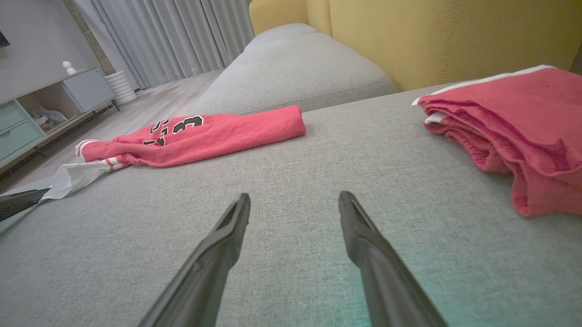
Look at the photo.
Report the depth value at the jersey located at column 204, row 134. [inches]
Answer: approx. 10.5 inches
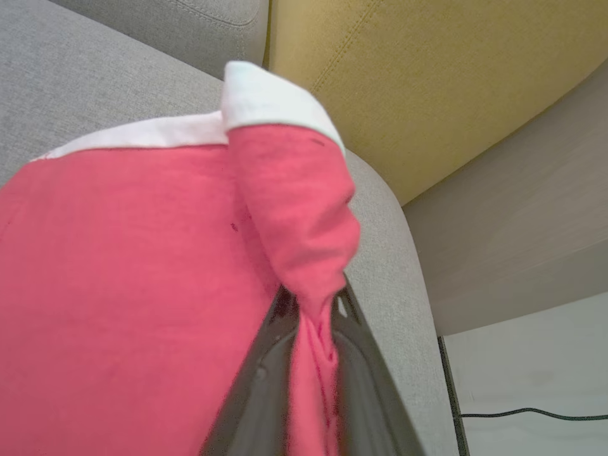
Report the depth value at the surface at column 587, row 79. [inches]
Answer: approx. 15.4 inches
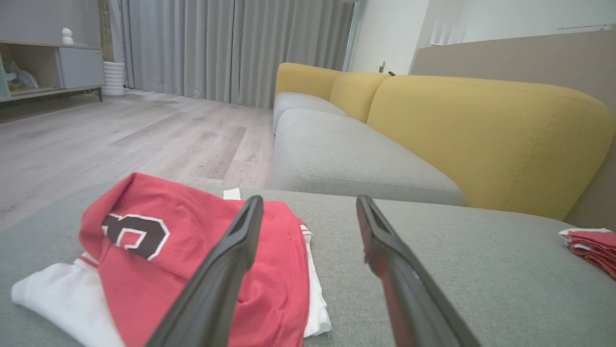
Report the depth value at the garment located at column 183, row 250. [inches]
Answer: approx. 7.5 inches
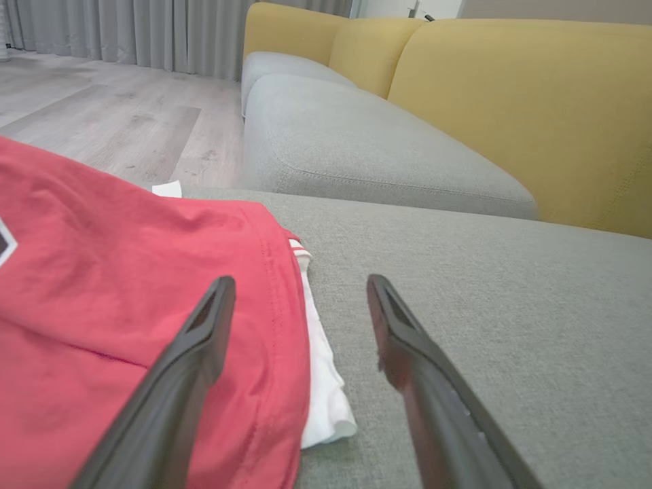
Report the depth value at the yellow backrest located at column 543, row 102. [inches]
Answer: approx. 30.4 inches
